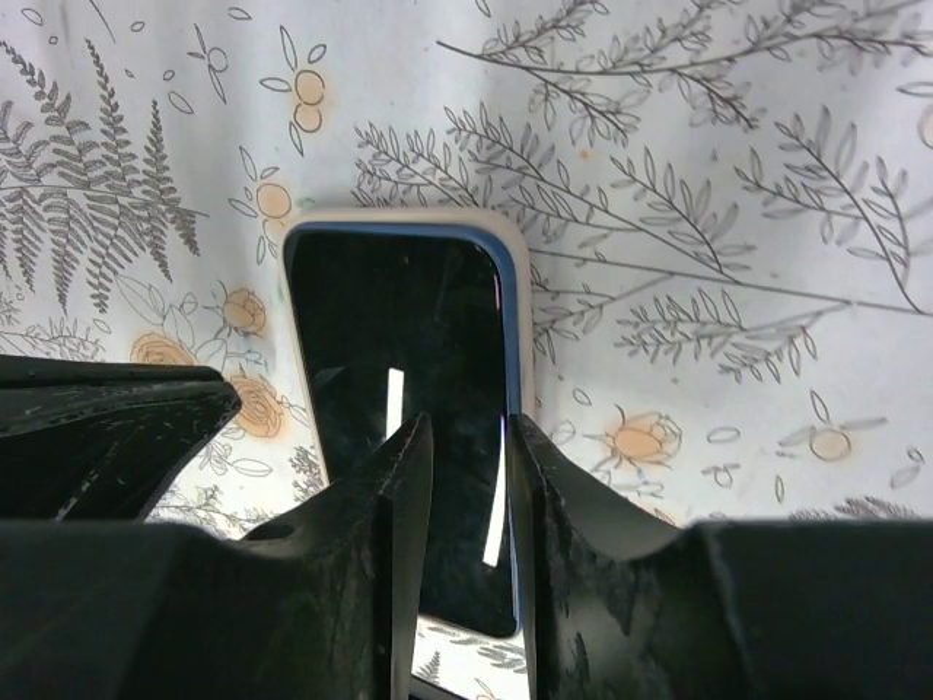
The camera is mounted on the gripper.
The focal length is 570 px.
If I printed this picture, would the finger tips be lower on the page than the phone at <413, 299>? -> Yes.
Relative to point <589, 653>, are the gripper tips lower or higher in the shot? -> In the shot, the gripper tips appear higher than point <589, 653>.
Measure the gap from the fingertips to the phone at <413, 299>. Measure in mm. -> Around 38 millimeters, I'd say.
